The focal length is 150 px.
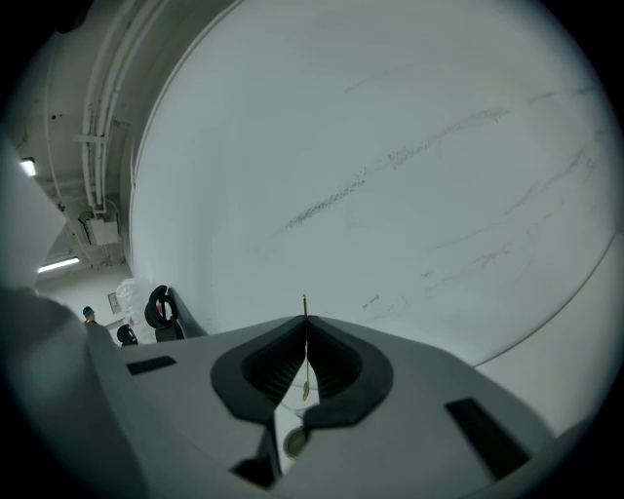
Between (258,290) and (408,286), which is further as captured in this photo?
(258,290)

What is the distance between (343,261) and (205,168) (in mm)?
331

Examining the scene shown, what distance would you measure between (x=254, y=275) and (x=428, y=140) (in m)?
0.298

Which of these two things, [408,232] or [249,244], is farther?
[249,244]

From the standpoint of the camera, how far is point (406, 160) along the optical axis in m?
0.125

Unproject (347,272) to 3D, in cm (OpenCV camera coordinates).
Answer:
(4.4, 3.1, 17.3)

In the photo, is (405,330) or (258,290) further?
(258,290)

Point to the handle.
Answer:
(305, 308)

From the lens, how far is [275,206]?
197mm

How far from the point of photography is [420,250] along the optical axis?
0.136 meters

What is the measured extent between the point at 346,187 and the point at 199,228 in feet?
1.067

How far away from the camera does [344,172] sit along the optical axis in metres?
0.153

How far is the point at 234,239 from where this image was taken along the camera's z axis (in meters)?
0.242

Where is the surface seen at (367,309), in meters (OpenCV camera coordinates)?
(0.070, 0.079, 0.171)

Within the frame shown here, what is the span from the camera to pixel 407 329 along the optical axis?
0.153 m

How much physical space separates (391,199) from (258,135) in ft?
0.683

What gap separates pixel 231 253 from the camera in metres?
0.253

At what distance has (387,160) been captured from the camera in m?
0.132
